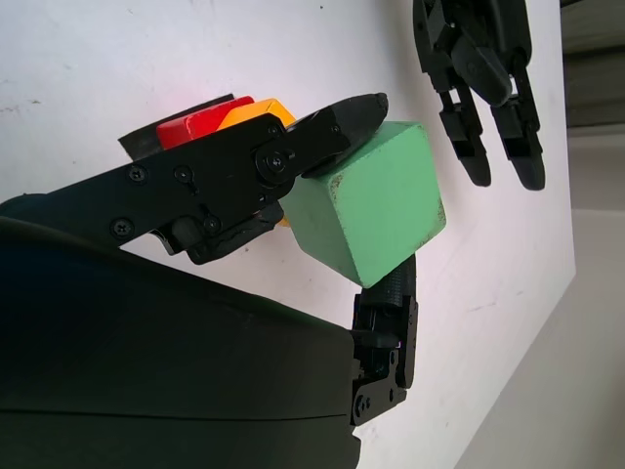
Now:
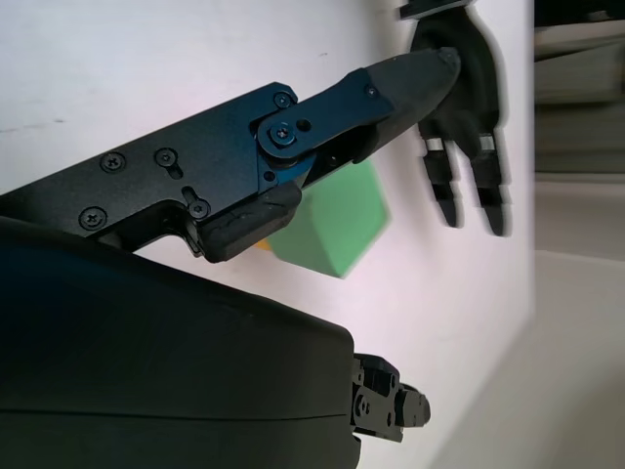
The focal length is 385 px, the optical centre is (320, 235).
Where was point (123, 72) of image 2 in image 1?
[98, 44]
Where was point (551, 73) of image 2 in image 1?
[586, 16]
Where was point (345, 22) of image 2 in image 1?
out of view
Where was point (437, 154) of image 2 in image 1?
[455, 108]
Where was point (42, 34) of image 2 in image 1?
out of view
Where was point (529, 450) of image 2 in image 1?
[579, 419]
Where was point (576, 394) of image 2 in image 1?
out of view
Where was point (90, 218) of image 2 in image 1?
on the gripper
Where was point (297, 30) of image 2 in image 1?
out of view
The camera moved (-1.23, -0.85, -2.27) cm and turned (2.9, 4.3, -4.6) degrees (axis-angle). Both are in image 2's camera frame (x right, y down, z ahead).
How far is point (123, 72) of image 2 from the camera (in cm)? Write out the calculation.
Same point in image 1: (98, 44)
Lens distortion: small
With the camera's turn undone = (98, 44) rotated by (-2.9, -4.3, 4.6) degrees = (80, 41)
Shift in x = 80 - 123 = -43 px
Pixels from centre = 80 - 320 = -240 px
Depth = (focal length * move right - pixels from centre * move ahead) / shift = (385 * (-1.23) - (-240) * (-2.27)) / (-43) = (-473.55 - 544.8) / (-43) = -1018.35 / (-43) = 23.7 cm
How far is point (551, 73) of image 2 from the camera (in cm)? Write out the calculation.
Same point in image 1: (586, 16)
Lens distortion: small
With the camera's turn undone = (586, 16) rotated by (-2.9, -4.3, 4.6) degrees = (554, 70)
Shift in x = 554 - 551 = 3 px, too small to triangulate
Depth: about 217.7 cm
